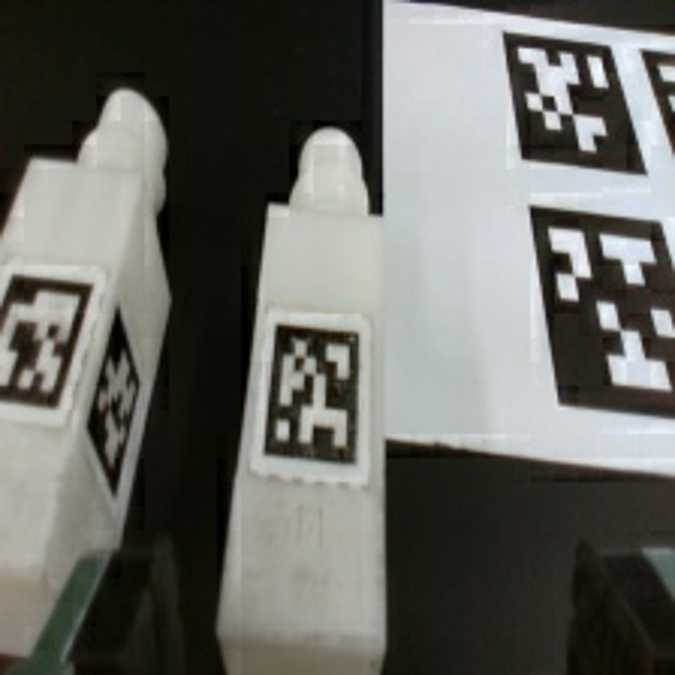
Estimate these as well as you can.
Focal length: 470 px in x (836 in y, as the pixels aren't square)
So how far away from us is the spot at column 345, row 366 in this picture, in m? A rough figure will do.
It's roughly 0.11m from the lens.

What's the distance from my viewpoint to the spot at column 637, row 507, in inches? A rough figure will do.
I'd estimate 5in.

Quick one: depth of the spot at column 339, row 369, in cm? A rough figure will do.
Estimated at 11cm.

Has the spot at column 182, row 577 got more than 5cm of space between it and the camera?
Yes

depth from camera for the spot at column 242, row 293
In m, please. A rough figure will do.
Depth: 0.15m.

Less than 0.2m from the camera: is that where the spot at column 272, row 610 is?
Yes

